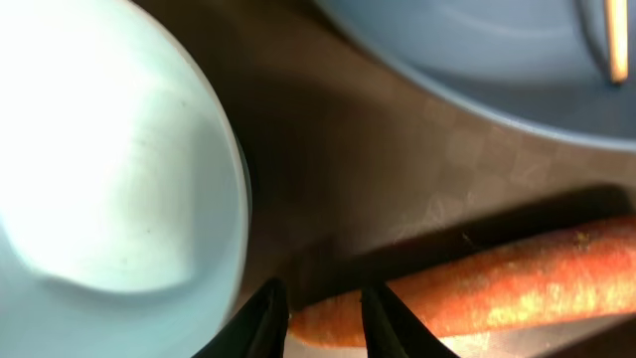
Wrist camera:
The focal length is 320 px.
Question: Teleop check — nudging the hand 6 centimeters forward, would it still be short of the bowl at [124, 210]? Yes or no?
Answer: no

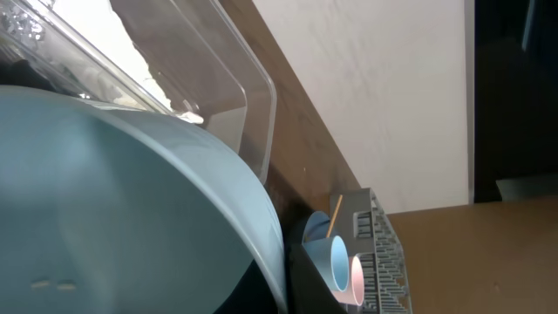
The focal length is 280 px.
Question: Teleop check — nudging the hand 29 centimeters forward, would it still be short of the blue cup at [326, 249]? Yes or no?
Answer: no

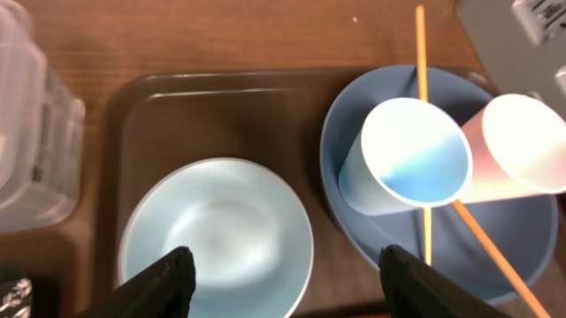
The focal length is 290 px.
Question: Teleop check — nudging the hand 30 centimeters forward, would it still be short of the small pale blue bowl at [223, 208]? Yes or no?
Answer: no

